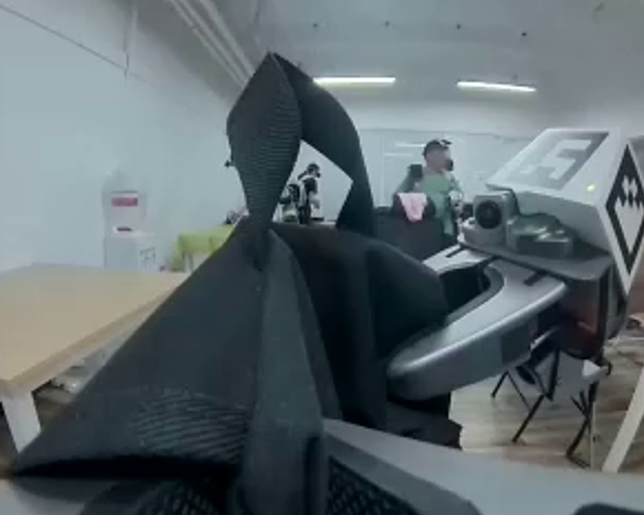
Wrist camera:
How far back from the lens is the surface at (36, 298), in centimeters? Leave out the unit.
95.1
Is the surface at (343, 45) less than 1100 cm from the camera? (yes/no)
Yes.
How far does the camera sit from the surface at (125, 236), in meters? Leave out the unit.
2.286
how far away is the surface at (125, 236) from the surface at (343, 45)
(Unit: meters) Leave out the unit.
5.097
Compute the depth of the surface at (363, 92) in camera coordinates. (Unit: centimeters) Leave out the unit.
589.4
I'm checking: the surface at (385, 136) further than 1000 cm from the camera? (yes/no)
No.
